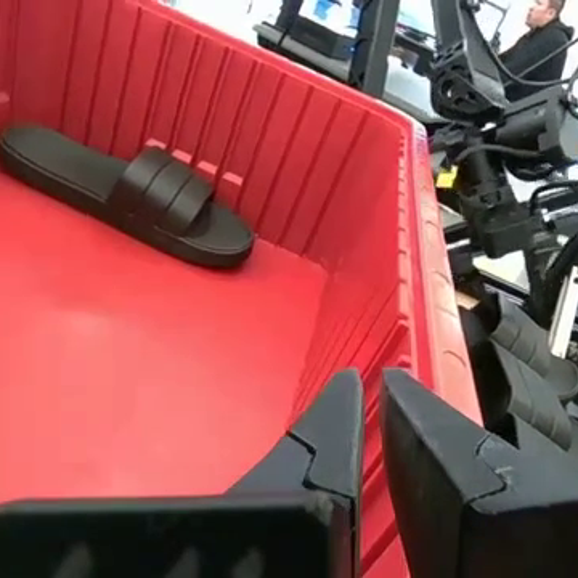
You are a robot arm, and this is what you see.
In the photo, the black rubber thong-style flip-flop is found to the left of the gripper.
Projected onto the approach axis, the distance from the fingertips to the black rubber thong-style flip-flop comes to 12.9 in.
